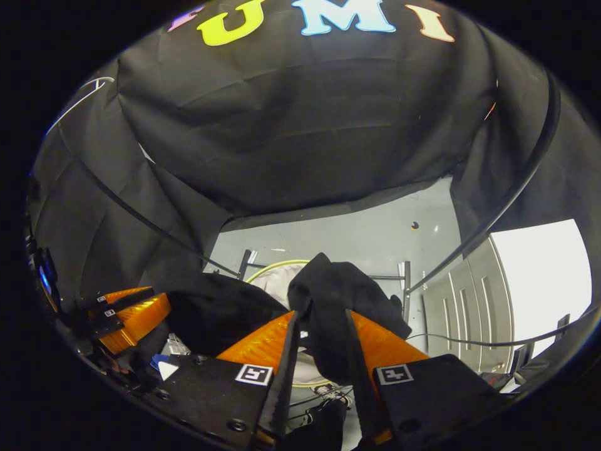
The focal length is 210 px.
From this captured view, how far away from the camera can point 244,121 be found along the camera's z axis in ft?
2.245

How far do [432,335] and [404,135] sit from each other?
947mm

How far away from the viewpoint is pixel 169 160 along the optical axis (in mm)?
809

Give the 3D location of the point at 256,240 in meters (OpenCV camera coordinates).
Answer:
(-0.248, 0.096, 1.098)

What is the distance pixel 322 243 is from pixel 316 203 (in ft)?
0.974

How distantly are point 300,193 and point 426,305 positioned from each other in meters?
0.876

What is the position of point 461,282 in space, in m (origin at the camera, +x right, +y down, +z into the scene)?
(0.420, 0.170, 0.383)

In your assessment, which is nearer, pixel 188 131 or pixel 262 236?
pixel 188 131

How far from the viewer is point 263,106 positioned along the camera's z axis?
0.631 metres

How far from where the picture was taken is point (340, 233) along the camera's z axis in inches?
39.91

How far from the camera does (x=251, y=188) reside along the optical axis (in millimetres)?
1033

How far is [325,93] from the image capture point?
0.582 m

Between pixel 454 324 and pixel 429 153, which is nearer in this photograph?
pixel 454 324

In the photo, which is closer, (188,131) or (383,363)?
(383,363)

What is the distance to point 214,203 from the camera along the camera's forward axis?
112.4 centimetres

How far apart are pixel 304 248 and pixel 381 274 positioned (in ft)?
1.327

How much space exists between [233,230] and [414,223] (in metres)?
1.042

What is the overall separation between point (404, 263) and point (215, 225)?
107.1 centimetres

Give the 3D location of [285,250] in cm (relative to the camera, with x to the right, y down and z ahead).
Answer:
(-8.0, 14.4, 102.4)

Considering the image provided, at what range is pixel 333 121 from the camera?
2.275 feet

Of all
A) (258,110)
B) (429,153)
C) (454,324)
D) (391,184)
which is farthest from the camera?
(391,184)

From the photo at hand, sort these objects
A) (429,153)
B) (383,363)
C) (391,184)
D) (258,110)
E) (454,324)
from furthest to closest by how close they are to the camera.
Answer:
(391,184) → (429,153) → (258,110) → (454,324) → (383,363)

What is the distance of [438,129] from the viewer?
665 mm
